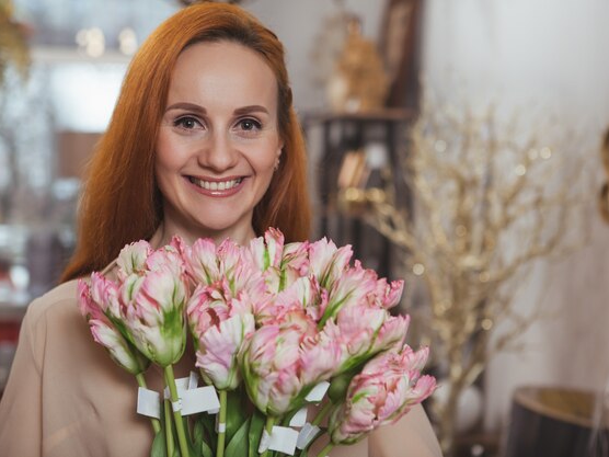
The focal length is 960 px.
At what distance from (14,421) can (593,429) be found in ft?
5.77

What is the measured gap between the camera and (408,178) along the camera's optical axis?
4850mm

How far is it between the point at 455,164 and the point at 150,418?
304 cm

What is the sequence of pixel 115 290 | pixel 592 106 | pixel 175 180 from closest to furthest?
pixel 115 290 < pixel 175 180 < pixel 592 106

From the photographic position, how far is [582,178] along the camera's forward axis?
3338 millimetres

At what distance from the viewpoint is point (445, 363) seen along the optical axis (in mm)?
4495

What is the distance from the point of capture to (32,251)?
17.1ft

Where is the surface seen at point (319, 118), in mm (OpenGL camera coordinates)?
(81, 599, -5246)

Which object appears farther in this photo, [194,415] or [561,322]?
[561,322]

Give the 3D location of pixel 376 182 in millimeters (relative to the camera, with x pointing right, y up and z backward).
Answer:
(365, 234, -4882)

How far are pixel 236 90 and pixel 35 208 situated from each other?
5.33 m

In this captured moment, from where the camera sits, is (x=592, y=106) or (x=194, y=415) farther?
(x=592, y=106)

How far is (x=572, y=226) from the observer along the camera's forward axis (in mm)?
3428

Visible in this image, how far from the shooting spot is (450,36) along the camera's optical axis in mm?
4854

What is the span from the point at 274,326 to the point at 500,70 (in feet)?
11.6

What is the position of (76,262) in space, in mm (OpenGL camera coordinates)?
(-324, -48, -1361)

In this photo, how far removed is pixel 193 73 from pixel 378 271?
4.05 metres

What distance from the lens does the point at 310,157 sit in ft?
19.0

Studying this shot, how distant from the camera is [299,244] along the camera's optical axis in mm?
1041

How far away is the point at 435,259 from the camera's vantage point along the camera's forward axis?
3.79 m

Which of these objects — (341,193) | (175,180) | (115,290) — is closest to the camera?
(115,290)

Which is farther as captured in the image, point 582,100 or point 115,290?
point 582,100

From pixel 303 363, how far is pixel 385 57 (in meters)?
4.98
